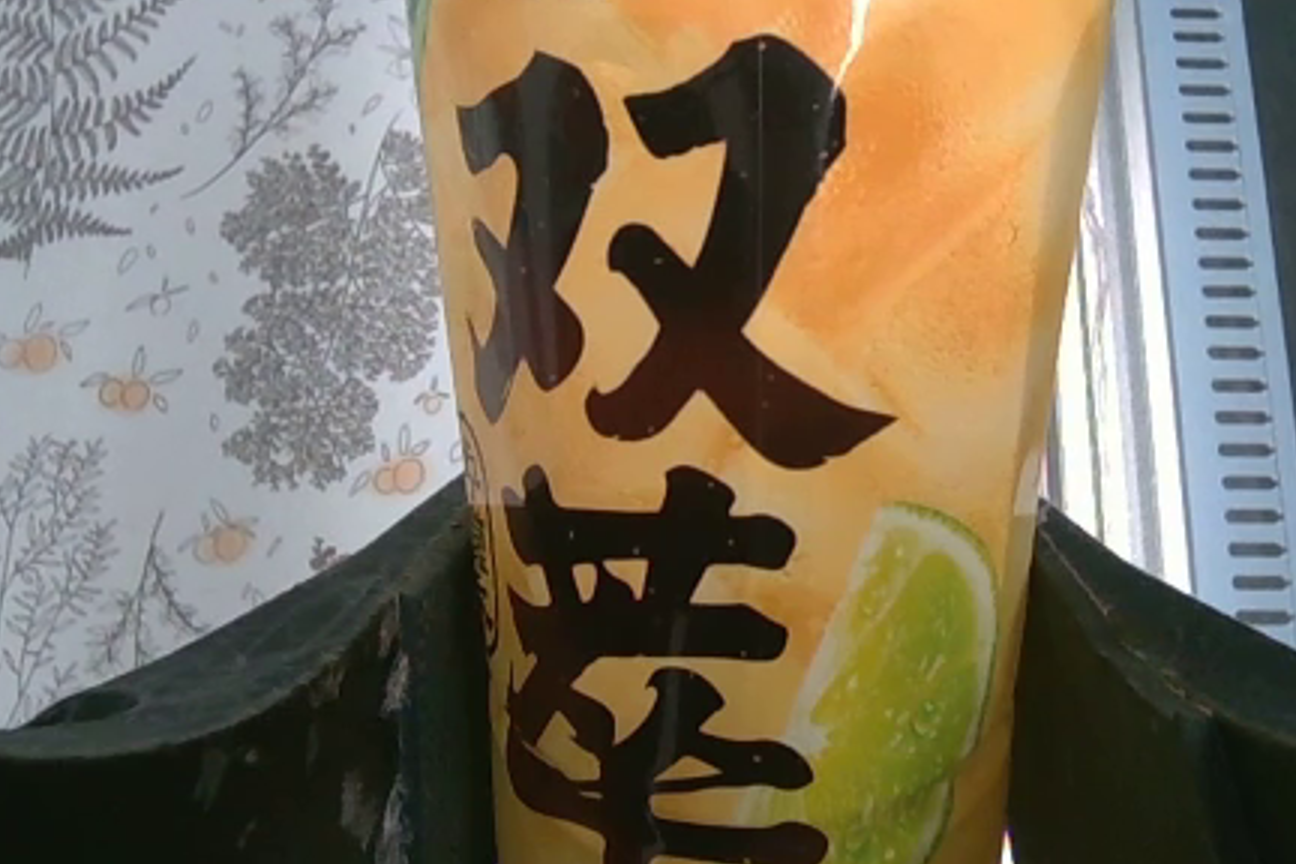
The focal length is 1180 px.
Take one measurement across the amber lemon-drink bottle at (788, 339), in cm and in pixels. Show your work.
Physical span ≈ 4.8 cm
Edge pixels: (454, 339), (1054, 339)
Apparent span = 1054 − 454 = 600 px
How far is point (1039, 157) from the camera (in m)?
0.08
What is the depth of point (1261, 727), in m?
0.07
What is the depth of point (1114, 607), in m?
0.10
